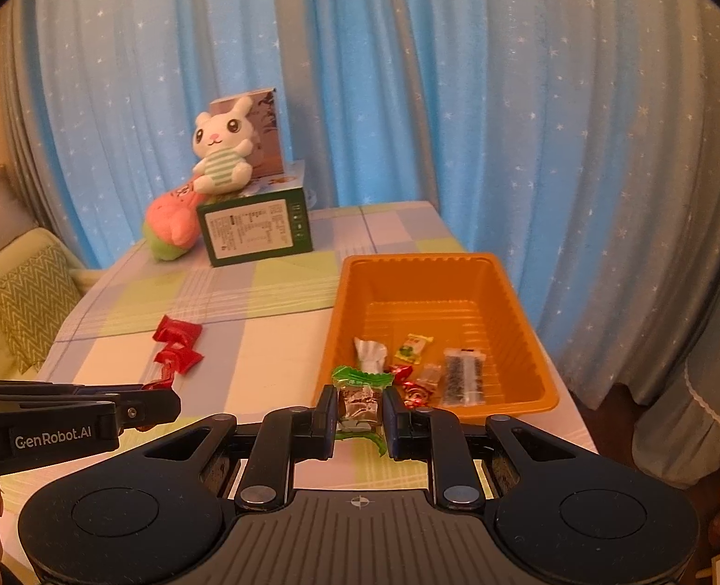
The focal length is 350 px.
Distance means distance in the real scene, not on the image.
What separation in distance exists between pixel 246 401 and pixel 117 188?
1.142 metres

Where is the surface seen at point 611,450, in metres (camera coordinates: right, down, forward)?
(0.929, 0.565, 0.931)

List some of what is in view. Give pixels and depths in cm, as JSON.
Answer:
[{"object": "orange tray", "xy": [484, 319], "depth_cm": 44.4}, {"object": "green-wrapped candy", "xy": [359, 398], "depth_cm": 13.3}]

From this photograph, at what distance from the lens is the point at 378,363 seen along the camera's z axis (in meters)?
0.371

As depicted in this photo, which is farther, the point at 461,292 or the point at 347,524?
the point at 461,292

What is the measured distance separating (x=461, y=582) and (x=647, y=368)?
1466mm

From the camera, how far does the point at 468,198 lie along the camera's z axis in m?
0.887

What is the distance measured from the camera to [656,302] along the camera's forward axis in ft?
2.555

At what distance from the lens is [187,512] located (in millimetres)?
46

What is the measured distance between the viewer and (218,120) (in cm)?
55.1

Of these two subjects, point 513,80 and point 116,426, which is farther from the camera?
point 513,80

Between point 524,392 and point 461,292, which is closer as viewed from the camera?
point 524,392

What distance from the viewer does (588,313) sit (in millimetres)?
987

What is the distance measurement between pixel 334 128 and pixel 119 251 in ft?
3.482

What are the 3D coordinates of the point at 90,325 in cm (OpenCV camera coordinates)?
(-50.5, 5.4, 50.6)

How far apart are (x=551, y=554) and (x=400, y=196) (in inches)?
36.39

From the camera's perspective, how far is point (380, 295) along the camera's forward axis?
0.493 m

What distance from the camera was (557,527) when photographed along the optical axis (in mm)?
41
